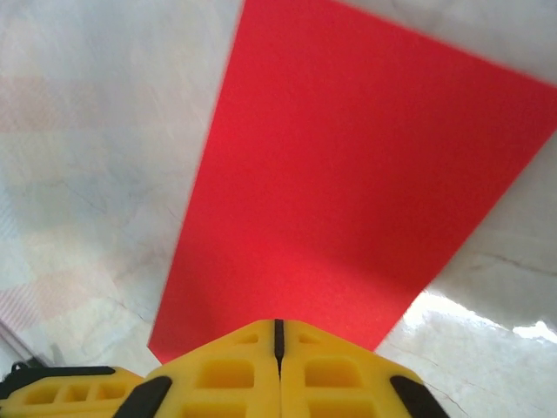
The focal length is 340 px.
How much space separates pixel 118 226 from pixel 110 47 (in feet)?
0.342

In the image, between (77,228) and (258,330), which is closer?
(258,330)

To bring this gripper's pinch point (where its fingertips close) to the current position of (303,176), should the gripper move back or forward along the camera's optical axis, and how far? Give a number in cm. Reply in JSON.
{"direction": "forward", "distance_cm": 2.7}

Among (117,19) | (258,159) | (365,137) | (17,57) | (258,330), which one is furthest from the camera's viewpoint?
(17,57)

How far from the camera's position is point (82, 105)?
0.208 m

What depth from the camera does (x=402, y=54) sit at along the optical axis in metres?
0.092

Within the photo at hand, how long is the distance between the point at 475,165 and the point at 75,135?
9.06 inches

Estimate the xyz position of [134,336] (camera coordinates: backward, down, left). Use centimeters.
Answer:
(-24.2, 9.0, 10.0)

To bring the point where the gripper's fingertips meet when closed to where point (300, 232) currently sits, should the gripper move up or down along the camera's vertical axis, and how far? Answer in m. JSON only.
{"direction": "up", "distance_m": 0.027}

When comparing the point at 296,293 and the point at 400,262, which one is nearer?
the point at 400,262

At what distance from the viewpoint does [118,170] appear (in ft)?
0.654

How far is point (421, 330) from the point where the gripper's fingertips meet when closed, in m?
0.049

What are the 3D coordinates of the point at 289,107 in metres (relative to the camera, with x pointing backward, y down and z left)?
(-0.118, -0.035, -0.005)

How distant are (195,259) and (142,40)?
0.351 feet

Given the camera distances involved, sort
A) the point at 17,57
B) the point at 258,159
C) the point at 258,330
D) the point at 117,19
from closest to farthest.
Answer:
the point at 258,330, the point at 258,159, the point at 117,19, the point at 17,57

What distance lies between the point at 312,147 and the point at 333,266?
0.138ft

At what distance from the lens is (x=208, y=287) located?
0.553 feet

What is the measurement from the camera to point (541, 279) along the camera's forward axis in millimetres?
86

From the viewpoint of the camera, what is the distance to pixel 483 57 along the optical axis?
0.082 meters

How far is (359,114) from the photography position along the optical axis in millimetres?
103

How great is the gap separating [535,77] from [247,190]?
3.78 inches

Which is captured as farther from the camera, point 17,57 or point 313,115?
point 17,57

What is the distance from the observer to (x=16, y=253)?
15.02 inches

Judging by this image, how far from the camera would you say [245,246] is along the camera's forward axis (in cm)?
14.6

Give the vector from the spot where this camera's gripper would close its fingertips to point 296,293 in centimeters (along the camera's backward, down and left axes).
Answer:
(-4.2, -0.2, -0.7)

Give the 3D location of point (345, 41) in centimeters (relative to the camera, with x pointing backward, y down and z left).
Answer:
(-10.1, -5.0, -2.1)
